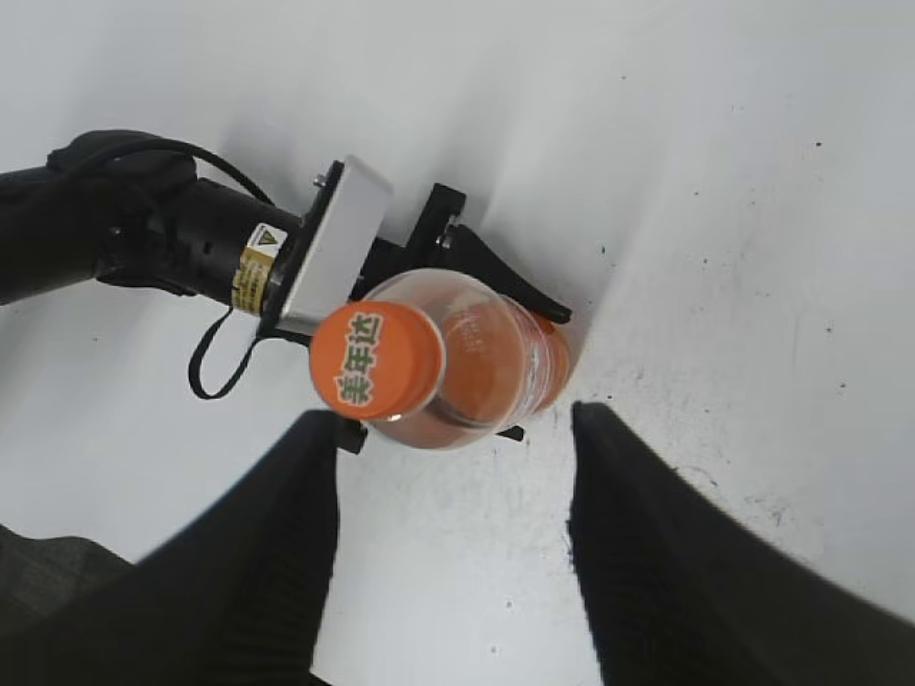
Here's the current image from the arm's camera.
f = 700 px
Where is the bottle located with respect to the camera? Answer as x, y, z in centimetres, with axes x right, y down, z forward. [-0.6, 1.1, 17.5]
